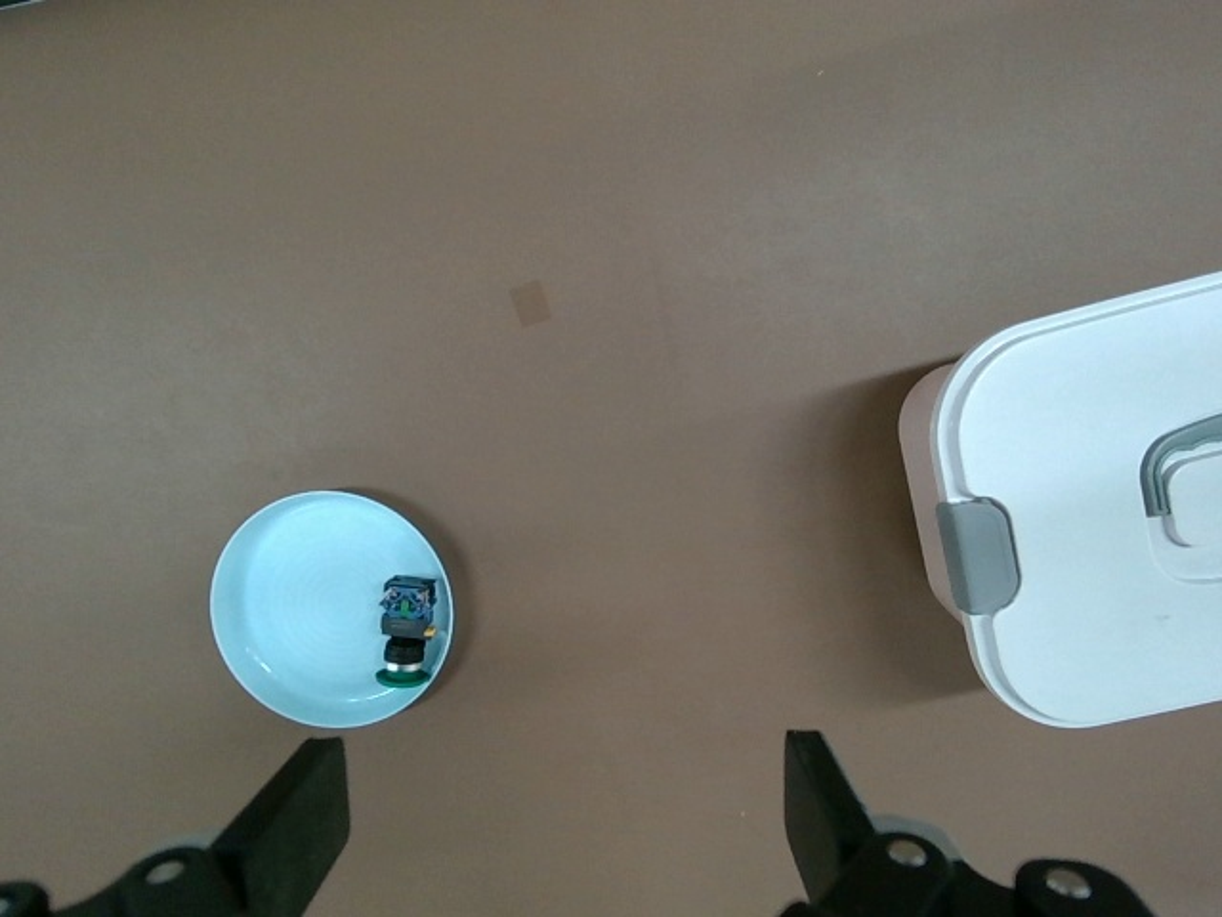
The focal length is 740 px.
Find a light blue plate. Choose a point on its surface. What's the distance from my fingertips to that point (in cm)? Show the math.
Where the fingertips would meet: pixel (570, 746), depth ≈ 16.4 cm
Light blue plate: pixel (298, 577), depth ≈ 57.0 cm
Ahead = object depth - fingertip depth = 57.0 - 16.4 = 40.6 cm
Right of the fingertips ≈ -23.6 cm
Down from the fingertips ≈ 2.4 cm
Distance = sqrt(ahead^2 + right^2 + down^2) = sqrt(40.6^2 + (-23.6)^2 + 2.4^2) = 47.0 cm
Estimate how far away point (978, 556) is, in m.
0.406
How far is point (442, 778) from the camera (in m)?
0.589
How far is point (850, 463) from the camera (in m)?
0.556
